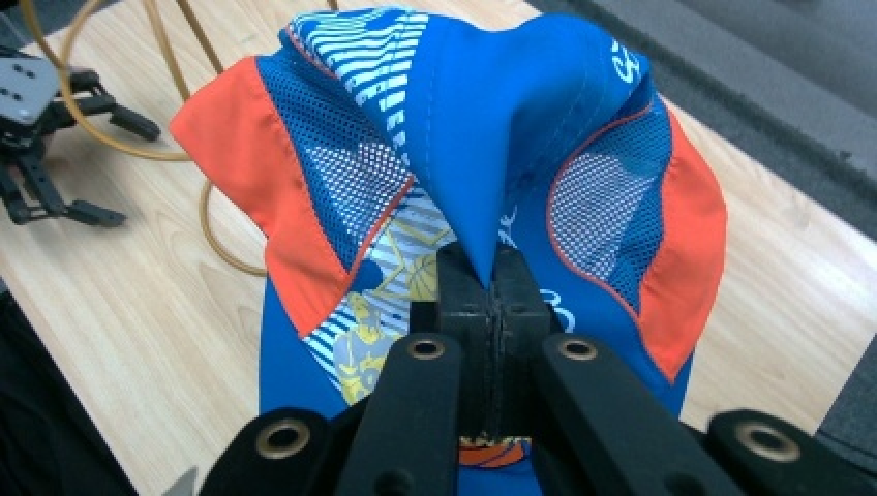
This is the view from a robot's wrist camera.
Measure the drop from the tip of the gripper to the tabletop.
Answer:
~26.2 centimetres
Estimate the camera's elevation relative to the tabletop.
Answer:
~36.7 centimetres
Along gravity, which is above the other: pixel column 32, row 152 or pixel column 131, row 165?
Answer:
pixel column 32, row 152
